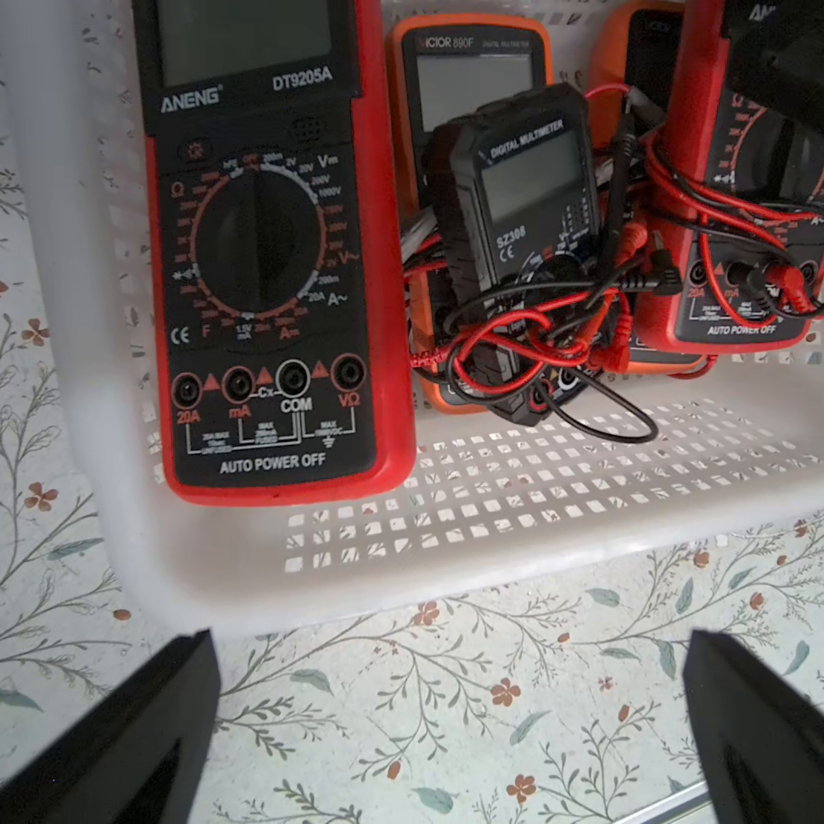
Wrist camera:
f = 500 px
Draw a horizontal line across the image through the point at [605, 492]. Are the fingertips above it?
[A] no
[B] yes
A
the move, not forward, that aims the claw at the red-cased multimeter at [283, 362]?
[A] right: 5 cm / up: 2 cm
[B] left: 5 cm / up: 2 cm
B
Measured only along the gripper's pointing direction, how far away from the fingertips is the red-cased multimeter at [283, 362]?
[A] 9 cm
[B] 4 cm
A
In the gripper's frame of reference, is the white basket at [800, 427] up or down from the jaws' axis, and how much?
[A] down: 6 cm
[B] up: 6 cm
A
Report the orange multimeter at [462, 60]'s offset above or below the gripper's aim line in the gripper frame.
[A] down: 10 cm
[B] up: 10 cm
B
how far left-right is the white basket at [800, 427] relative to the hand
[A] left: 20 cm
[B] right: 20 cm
B
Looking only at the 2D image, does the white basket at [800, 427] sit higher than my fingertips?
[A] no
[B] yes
B
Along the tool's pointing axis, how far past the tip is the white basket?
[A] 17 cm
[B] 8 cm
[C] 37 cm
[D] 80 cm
A
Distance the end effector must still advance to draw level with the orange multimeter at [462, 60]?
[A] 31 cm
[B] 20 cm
B
